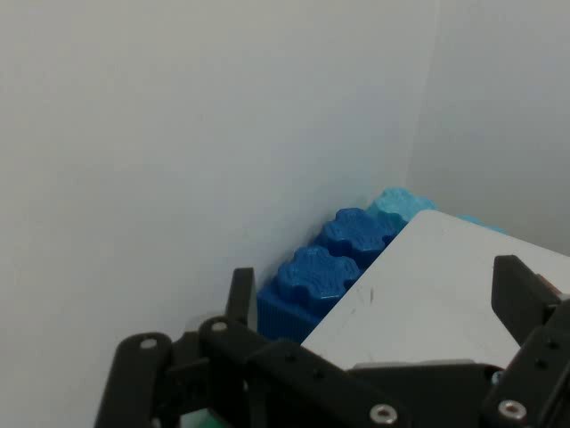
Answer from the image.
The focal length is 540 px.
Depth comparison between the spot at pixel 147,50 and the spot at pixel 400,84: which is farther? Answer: When the spot at pixel 147,50 and the spot at pixel 400,84 are compared by camera distance, the farther is the spot at pixel 400,84.
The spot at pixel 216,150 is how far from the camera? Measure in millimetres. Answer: In camera coordinates, the spot at pixel 216,150 has a depth of 646 mm.
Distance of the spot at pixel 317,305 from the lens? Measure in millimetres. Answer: The distance between the lens and the spot at pixel 317,305 is 791 mm.
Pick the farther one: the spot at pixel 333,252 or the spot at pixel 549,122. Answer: Checking the spot at pixel 333,252 against the spot at pixel 549,122, the farther from the camera turns out to be the spot at pixel 549,122.
